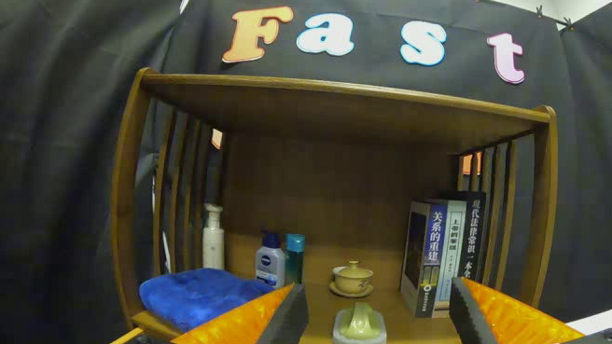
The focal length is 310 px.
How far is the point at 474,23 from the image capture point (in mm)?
1052

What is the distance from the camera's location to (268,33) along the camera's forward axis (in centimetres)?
114.6

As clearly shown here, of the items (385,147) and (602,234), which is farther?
(602,234)

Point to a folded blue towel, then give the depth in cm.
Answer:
(195, 294), 39.5 cm

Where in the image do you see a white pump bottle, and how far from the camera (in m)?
[213,237], 0.610 m

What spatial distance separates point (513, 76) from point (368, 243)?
1020mm

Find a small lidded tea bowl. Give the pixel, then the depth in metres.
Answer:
(354, 278), 0.573 metres

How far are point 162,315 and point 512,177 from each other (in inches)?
22.33

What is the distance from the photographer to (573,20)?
3.433 ft

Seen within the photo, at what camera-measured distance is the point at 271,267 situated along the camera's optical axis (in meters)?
0.609

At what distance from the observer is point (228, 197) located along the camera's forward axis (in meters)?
0.722

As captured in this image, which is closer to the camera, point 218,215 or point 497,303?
point 497,303

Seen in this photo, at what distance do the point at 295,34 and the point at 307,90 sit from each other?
94.4 cm

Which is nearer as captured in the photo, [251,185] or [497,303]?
[497,303]

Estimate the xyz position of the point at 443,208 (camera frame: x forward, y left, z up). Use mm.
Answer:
(469, -226, -72)

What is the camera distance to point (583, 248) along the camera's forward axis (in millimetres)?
854

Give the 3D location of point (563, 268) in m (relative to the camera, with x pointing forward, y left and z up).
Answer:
(0.864, -1.024, -0.484)

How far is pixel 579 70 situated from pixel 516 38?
0.385 metres

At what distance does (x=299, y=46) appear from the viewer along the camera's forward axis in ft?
3.676

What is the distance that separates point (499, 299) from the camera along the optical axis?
102 mm

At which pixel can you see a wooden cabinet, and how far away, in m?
[335,217], 0.682 m
